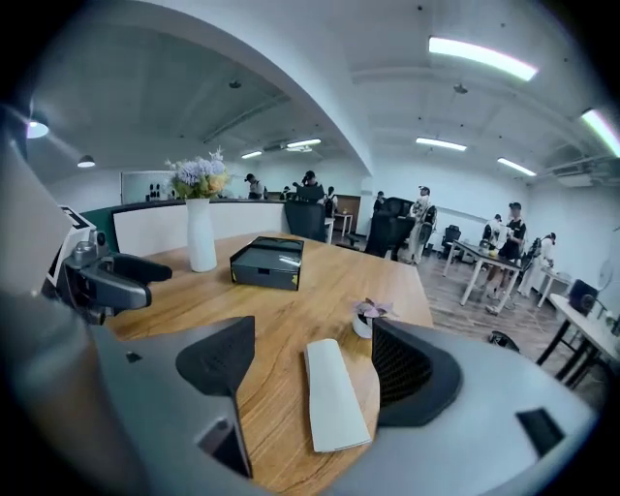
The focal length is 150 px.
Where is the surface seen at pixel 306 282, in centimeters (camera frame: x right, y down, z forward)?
(-1.6, 11.2, 46.4)

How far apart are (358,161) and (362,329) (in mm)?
3854

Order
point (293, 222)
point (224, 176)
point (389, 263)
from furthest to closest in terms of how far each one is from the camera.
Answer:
point (293, 222), point (389, 263), point (224, 176)

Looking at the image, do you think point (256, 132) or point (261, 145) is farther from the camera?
point (261, 145)

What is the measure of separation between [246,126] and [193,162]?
529.0 centimetres

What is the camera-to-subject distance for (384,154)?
4.03m

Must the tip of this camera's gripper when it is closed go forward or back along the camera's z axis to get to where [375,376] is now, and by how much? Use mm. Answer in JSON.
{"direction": "forward", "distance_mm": 83}

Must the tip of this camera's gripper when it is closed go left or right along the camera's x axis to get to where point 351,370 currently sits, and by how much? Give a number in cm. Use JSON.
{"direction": "right", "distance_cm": 7.4}

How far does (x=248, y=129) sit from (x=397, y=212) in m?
5.30

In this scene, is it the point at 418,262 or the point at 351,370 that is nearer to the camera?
the point at 351,370

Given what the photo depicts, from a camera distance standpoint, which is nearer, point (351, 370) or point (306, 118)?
point (351, 370)

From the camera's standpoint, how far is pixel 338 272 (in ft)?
1.82

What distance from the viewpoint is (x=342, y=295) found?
412mm

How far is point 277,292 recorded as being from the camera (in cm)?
39.8

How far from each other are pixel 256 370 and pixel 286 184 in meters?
6.48

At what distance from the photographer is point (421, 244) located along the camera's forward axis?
2959mm

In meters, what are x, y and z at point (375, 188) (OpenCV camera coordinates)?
(2.111, -1.967, 4.441)

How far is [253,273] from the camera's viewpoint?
1.296 feet

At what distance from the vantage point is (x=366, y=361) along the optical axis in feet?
0.72

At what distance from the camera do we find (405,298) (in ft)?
1.36

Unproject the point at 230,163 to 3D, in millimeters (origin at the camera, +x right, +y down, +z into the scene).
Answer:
(-3576, -3719, 5443)

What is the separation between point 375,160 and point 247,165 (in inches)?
208.44

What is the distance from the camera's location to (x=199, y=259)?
41.2 centimetres

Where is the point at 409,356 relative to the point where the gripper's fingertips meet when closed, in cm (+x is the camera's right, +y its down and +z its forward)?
(4.9, -0.7, -5.9)

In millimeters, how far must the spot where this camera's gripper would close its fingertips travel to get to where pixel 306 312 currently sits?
251

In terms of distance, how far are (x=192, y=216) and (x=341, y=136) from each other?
2.56m

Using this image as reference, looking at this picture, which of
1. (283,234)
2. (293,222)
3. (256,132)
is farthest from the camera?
(256,132)
